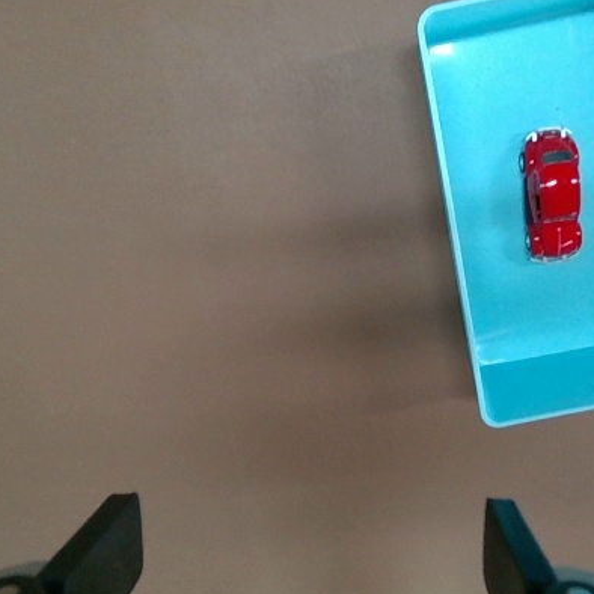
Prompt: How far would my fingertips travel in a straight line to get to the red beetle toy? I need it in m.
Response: approximately 0.399 m

